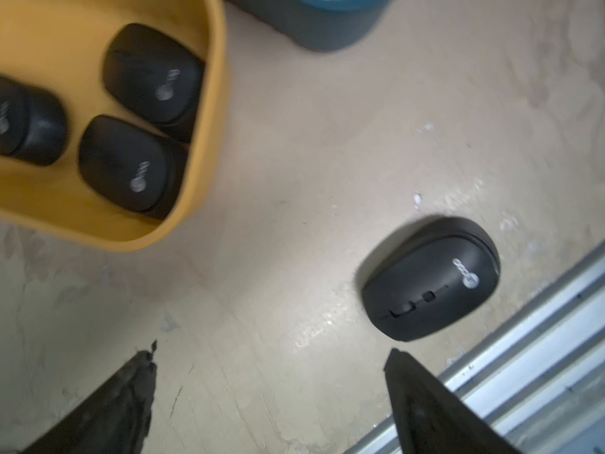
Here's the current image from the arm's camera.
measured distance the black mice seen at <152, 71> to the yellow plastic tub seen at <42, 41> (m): 0.119
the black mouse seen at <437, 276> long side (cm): 9.8
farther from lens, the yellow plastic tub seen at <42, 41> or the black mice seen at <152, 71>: yellow plastic tub
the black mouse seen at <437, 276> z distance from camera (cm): 17.1
